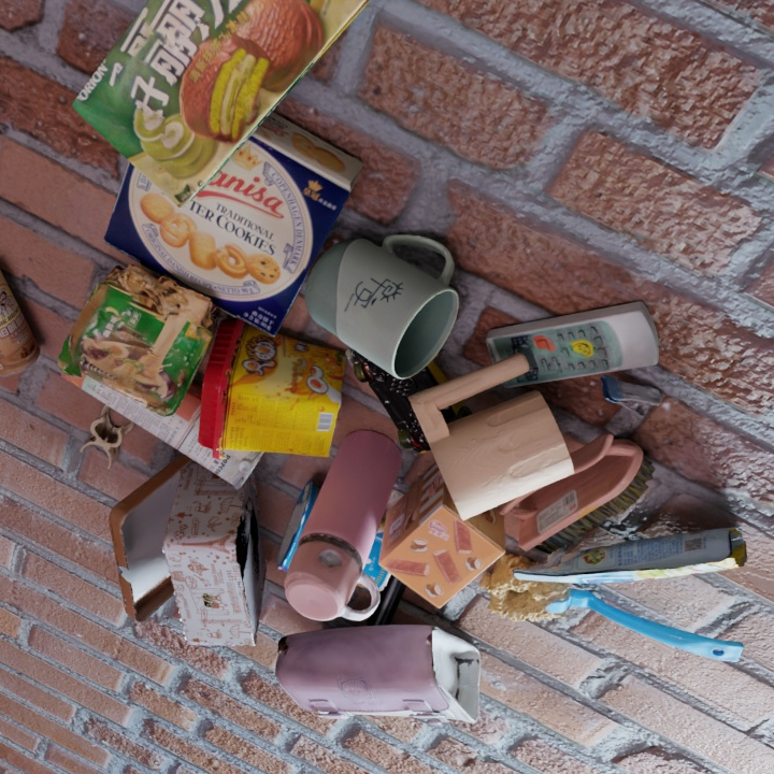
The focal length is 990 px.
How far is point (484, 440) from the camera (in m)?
0.802
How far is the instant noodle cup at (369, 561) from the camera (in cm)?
103.4
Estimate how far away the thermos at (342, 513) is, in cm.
92.7
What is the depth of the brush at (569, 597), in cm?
98.5
